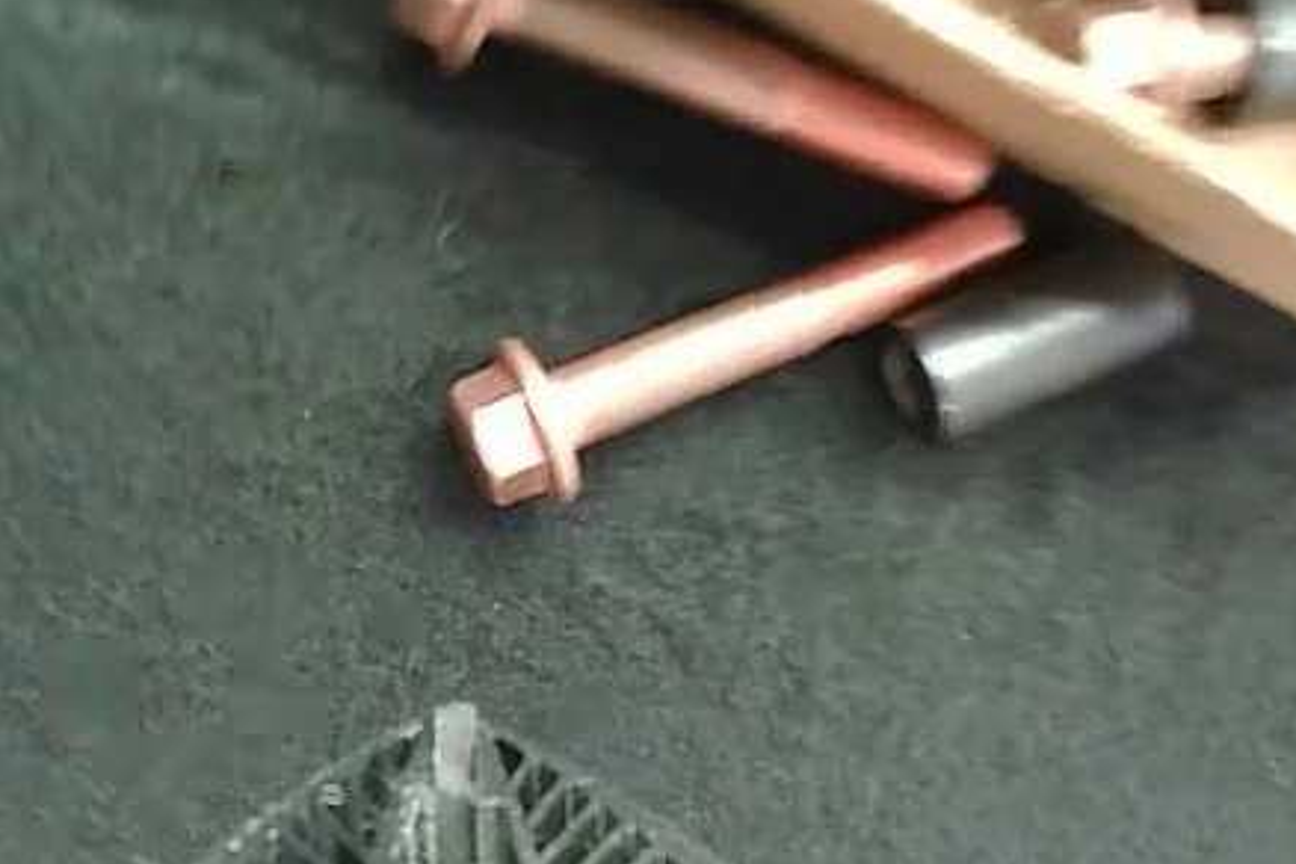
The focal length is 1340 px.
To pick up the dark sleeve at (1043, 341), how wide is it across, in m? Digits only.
0.018
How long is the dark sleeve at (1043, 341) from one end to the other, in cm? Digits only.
4.1
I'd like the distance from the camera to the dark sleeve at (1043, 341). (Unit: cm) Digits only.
17.2
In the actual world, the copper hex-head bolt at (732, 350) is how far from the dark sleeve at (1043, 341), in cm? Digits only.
4.2
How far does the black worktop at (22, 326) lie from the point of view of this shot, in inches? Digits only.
6.0
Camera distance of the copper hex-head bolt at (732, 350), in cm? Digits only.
16.3
